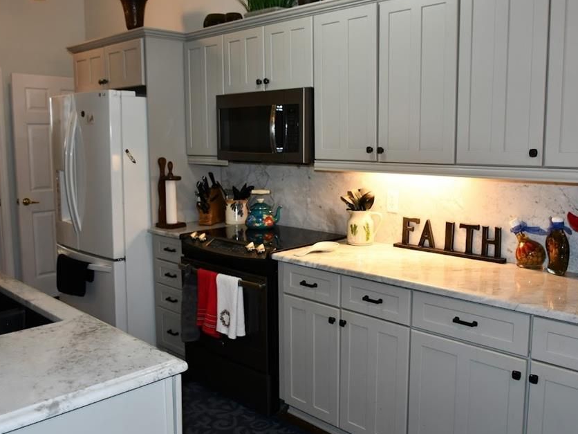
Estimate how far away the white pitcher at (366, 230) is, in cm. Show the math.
Opposite edges: (347, 222), (380, 222)
True size ≈ 18.2 cm
Size in the image = 380 − 347 = 33 px
Focal length ≈ 580 px
Depth = focal length × true size ÷ size in the image = 580 × 18.2 ÷ 33 = 319.9 cm
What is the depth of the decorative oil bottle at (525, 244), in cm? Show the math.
Opposite edges: (524, 221), (524, 268)
True size ≈ 21.1 cm
Size in the image = 268 − 221 = 47 px
Depth = focal length × true size ÷ size in the image = 580 × 21.1 ÷ 47 = 260.4 cm
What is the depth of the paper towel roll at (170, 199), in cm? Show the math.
Opposite edges: (170, 179), (171, 224)
True size ≈ 29.7 cm
Size in the image = √((171 − 170)² + (224 − 179)²) = 45 px
Depth = focal length × true size ÷ size in the image = 580 × 29.7 ÷ 45 = 382.8 cm
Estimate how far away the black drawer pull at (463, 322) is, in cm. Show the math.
Opposite edges: (452, 319), (478, 325)
True size ≈ 10.2 cm
Size in the image = √((478 − 452)² + (325 − 319)²) = 27 px
Depth = focal length × true size ÷ size in the image = 580 × 10.2 ÷ 27 = 219.1 cm
